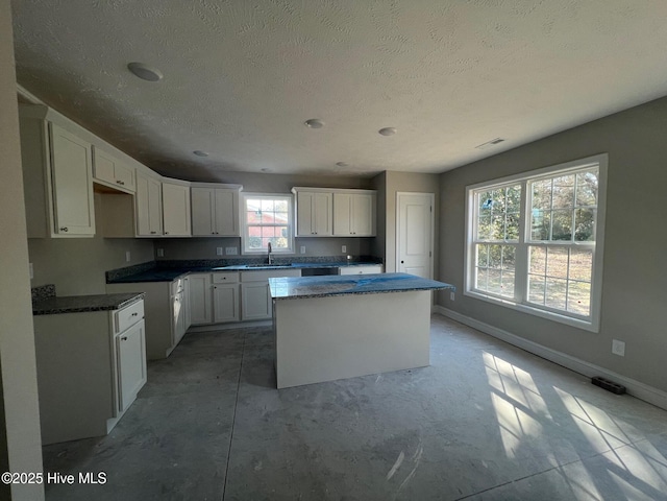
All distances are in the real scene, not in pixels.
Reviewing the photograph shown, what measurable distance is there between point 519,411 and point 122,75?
3711mm

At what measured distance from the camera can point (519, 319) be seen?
3.25m

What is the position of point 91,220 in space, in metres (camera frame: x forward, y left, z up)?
(2.15, 1.96, 0.24)

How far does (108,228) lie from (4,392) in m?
2.46

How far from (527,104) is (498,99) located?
30 centimetres

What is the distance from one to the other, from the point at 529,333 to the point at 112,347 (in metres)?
4.07

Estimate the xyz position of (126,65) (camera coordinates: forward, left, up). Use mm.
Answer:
(1640, 1276, 1141)

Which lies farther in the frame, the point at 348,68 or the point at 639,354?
the point at 639,354

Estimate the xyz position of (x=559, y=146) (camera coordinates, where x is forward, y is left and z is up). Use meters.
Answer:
(2.78, -2.36, 1.09)

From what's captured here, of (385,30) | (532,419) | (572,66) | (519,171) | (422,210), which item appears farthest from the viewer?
(422,210)

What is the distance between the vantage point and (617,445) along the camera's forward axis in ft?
5.65

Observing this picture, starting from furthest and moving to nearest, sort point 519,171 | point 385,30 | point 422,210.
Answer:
point 422,210
point 519,171
point 385,30

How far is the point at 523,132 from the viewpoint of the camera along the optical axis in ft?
9.01

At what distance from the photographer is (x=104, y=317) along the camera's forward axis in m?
1.84

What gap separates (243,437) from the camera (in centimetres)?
182

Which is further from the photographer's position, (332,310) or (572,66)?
(332,310)

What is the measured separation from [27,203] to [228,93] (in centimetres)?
149

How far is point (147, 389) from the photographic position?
2.40 metres

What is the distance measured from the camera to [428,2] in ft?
4.02

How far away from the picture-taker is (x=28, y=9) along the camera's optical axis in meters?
1.23

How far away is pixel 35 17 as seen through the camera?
1275mm

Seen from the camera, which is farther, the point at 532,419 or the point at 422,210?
the point at 422,210

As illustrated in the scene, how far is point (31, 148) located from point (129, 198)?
1300 millimetres
